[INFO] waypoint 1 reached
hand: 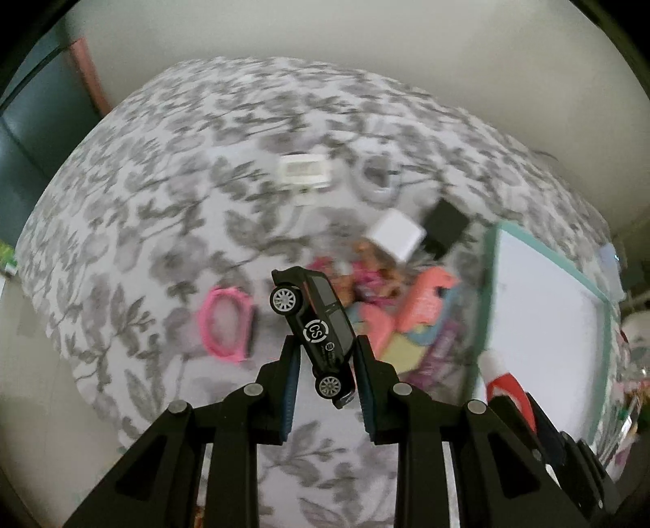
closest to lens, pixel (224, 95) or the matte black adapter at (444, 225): matte black adapter at (444, 225)
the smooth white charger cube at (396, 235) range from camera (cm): 21.0
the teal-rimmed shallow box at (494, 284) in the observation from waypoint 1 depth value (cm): 19.3
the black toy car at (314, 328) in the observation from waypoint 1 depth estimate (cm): 10.7
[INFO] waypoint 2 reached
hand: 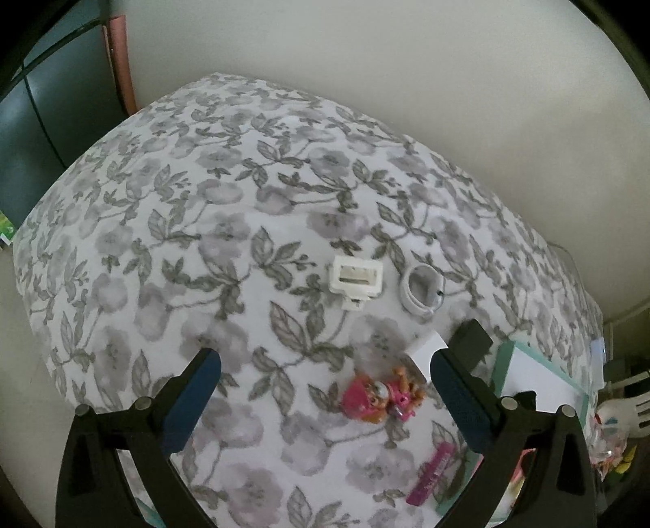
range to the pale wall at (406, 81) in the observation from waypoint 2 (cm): 34.6
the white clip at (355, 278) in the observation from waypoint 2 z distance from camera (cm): 24.5
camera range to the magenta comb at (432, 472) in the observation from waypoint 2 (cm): 18.2
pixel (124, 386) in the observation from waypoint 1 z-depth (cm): 17.5
